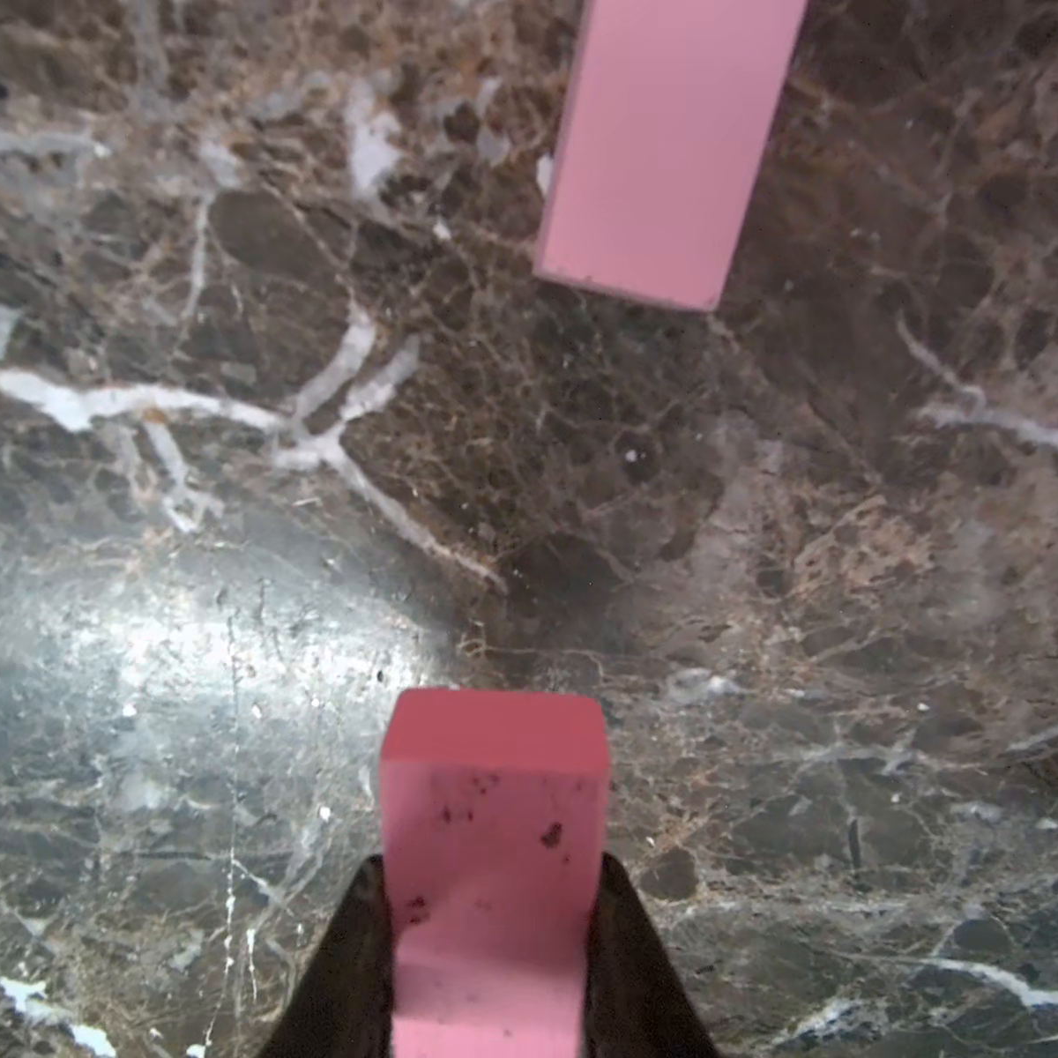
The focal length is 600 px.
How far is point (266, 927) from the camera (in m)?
0.157
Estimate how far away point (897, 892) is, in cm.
16.5
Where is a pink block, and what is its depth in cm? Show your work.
Location: (679, 71)
Edges: (564, 113), (760, 159)
Span in pixels = sqrt((760 - 564)^2 + (159 - 113)^2) = 201 px
Physical span: about 3.0 cm
Distance = focal length * physical span / span in pixels = 600 * 3.0 / 201 = 9.0 cm
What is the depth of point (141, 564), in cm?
12.2
